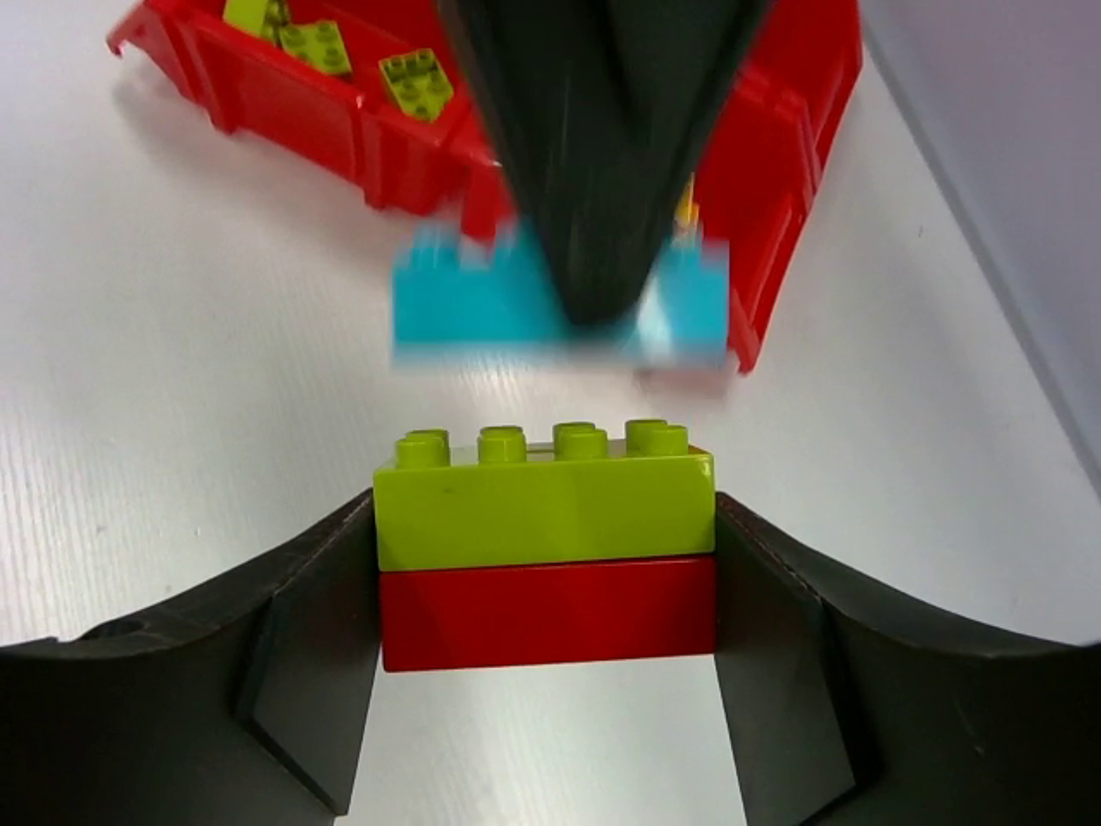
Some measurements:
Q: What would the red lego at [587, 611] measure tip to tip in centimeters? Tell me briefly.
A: Estimated 6.2 cm.
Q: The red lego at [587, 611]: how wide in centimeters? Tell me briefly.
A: The red lego at [587, 611]: about 1.9 cm.
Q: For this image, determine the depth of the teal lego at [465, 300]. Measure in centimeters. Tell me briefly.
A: Maybe 13.7 cm.
